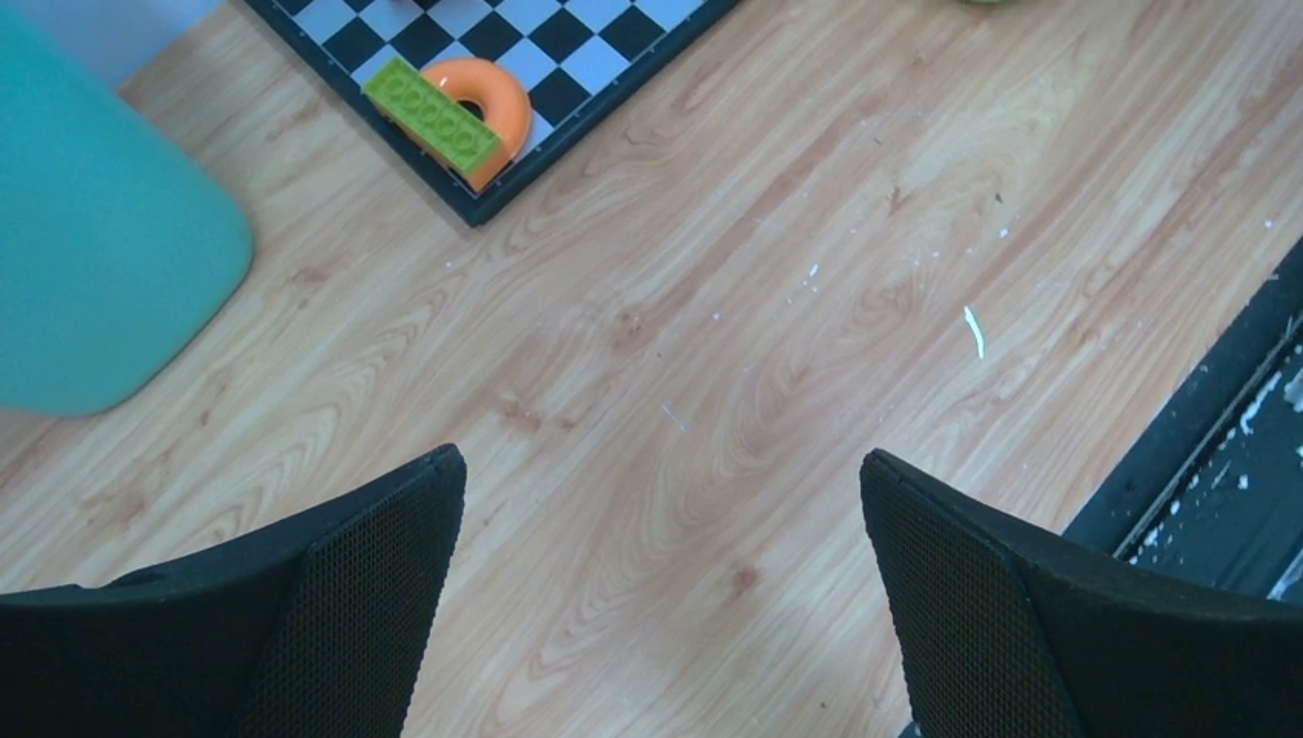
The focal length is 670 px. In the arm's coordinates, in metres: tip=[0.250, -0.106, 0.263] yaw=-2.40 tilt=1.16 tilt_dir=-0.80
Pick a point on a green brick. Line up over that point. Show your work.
Green brick: at (434, 117)
Where the gripper would land: (698, 528)
Gap right in the image ≈ -0.167 m
Gap up in the image ≈ 0.250 m
Image right, in the arm's axes = (cos(yaw), sin(yaw)) = (cos(-2.40), sin(-2.40)) = (-0.737, -0.675)
Image up, in the arm's axes = (-sin(yaw), cos(yaw)) = (0.675, -0.737)
Move = gap right × image right + gap up × image up = -0.167 × (-0.737, -0.675) + 0.250 × (0.675, -0.737) = (0.292, -0.072) m
Goal = tip + move = (0.250, -0.106) + (0.292, -0.072) = (0.542, -0.178) m
Distance to move = √(0.292² + (-0.072)²) = 0.301 m
Lined up before moving (within 0.02 m)? 0.301 ≥ 0.02, so no
